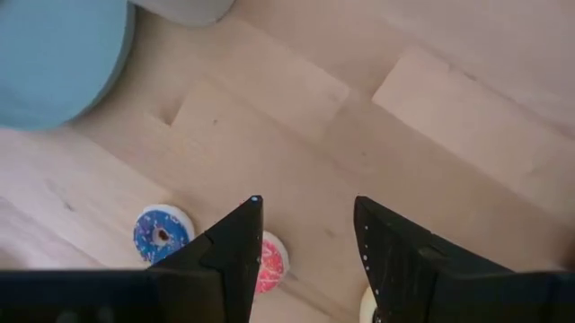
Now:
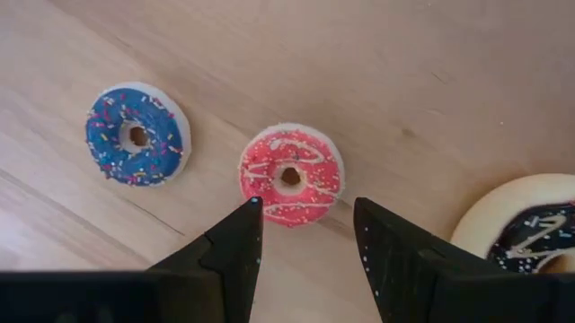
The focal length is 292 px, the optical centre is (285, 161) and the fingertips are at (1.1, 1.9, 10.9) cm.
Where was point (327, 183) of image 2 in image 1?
[274, 268]
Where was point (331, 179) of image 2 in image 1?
[277, 266]
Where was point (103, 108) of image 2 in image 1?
[144, 222]
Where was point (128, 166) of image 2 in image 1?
[157, 255]
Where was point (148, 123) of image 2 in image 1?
[169, 230]
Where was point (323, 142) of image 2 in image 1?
[272, 243]
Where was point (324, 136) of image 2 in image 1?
[274, 238]
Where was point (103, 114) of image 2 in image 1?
[144, 225]
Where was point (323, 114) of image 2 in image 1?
[276, 219]
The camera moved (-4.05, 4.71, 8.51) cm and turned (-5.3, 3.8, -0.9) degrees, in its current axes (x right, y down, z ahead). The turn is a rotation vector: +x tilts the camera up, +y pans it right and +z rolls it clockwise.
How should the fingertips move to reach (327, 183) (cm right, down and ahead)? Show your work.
Same point in image 1: (274, 268)
Lens distortion: small
Corrected for the turn = (274, 268) rotated by (5.3, -3.8, 0.9) degrees = (254, 238)
Disparity in x = 254 − 327 = -73 px
Pixels from centre = 254 − 285 = -31 px
Depth = (focal length × move right − pixels from centre × move ahead) ÷ disparity = (292 × (-4.05) − (-31) × 8.51) ÷ (-73) = (-1182.6 − (-263.81)) ÷ (-73) = -918.79 ÷ (-73) = 12.6 cm
Right of the camera = (x − centre x) × depth ÷ focal length = (327 − 285) × 12.6 ÷ 292 = 1.8 cm
Down from the camera = (y − centre y) × depth ÷ focal length = (183 − 161) × 12.6 ÷ 292 = 0.9 cm
Offset = (right, down, depth) − fingertips = (1.8, 0.9, 12.6) − (1.1, 1.9, 10.9) = (0.7, -1.0, 1.7) cm
Between the fingers? no
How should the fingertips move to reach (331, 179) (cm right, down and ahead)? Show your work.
Same point in image 1: (277, 266)
Lens distortion: small
Corrected for the turn = (277, 266) rotated by (5.3, -3.8, 0.9) degrees = (257, 236)
Disparity in x = 257 − 331 = -74 px
Pixels from centre = 257 − 285 = -28 px
Depth = (focal length × move right − pixels from centre × move ahead) ÷ disparity = (292 × (-4.05) − (-28) × 8.51) ÷ (-74) = (-1182.6 − (-238.28)) ÷ (-74) = -944.32 ÷ (-74) = 12.8 cm
Right of the camera = (x − centre x) × depth ÷ focal length = (331 − 285) × 12.8 ÷ 292 = 2.0 cm
Down from the camera = (y − centre y) × depth ÷ focal length = (179 − 161) × 12.8 ÷ 292 = 0.8 cm
Offset = (right, down, depth) − fingertips = (2.0, 0.8, 12.8) − (1.1, 1.9, 10.9) = (0.9, -1.1, 1.9) cm
Between the fingers? no
